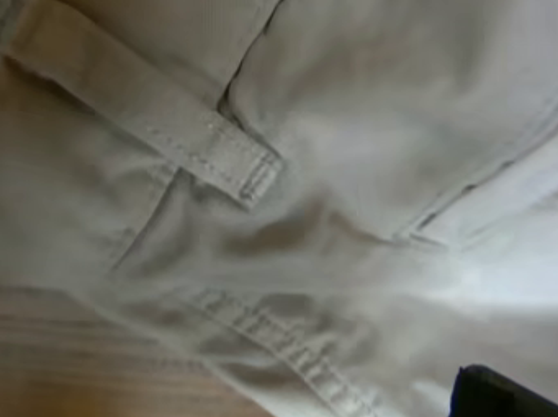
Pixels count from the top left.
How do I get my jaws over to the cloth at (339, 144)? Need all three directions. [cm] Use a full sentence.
Relative to the jaws and in their own frame, the cloth is 2.8 cm right, 3.5 cm up and 2.9 cm forward.
